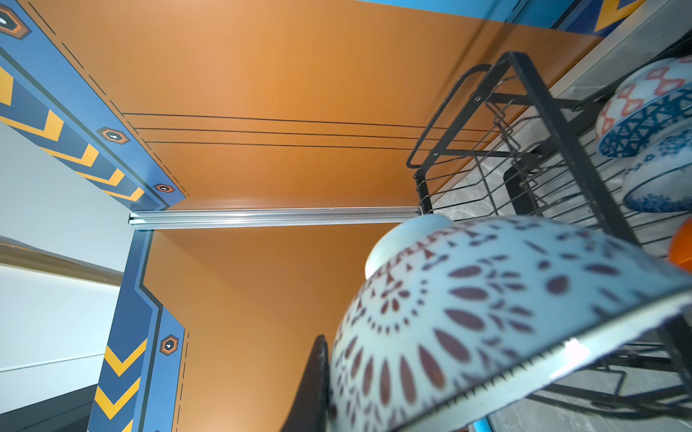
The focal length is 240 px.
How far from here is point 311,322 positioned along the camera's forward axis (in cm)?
73.7

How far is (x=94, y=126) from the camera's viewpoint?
438mm

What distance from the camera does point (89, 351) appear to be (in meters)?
1.856

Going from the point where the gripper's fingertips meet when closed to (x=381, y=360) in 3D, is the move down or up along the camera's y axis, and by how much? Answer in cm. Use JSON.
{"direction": "up", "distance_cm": 1.9}

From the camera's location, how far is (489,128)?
1.770 feet

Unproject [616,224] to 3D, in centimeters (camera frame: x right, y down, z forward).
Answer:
(17.6, 0.9, 15.3)

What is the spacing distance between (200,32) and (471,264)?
40.5cm

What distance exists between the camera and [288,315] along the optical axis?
735 millimetres

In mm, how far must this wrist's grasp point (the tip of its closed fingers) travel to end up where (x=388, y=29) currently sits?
378

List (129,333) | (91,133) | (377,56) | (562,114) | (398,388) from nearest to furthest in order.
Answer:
1. (398,388)
2. (562,114)
3. (377,56)
4. (91,133)
5. (129,333)

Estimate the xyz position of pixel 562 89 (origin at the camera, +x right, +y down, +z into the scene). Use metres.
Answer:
(0.390, -0.194, 0.419)

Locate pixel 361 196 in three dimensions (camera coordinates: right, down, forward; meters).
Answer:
(0.076, -0.039, 0.791)

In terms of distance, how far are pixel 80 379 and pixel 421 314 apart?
9.312 ft

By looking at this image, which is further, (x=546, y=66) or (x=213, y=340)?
(x=213, y=340)

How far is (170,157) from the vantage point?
0.533 metres

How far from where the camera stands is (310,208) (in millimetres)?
833

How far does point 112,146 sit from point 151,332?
1.538 ft

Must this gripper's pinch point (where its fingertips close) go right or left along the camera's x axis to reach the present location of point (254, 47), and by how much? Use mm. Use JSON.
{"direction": "left", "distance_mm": 115}

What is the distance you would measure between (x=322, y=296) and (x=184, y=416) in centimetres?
43.7

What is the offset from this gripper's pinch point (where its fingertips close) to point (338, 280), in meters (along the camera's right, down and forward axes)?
(0.005, 0.169, 0.703)

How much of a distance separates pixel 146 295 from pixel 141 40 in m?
0.641

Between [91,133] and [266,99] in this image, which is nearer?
[266,99]

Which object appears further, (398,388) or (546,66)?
(546,66)

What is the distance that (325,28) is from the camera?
0.326 m

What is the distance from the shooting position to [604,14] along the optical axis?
1.111 ft

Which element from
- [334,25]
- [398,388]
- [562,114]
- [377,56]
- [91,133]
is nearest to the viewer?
[398,388]

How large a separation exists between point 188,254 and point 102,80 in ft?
1.671
